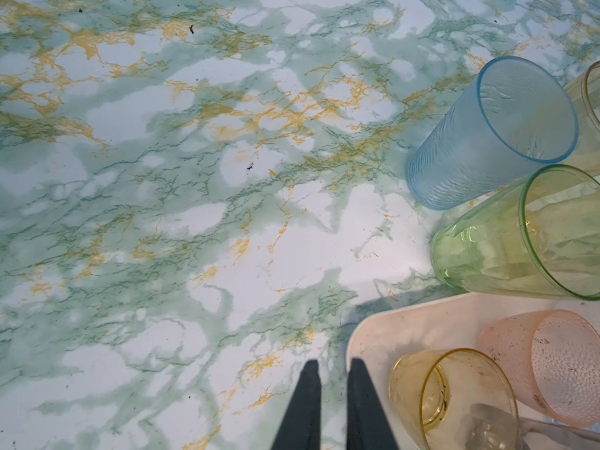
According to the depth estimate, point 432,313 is 12.6 in from the camera.
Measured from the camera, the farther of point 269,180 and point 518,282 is point 269,180.
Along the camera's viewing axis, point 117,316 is 11.4 in out.
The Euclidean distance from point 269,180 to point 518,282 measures 8.7 in.
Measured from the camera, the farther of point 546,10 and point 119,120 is point 546,10.
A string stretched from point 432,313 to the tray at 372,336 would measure 2.4 in.
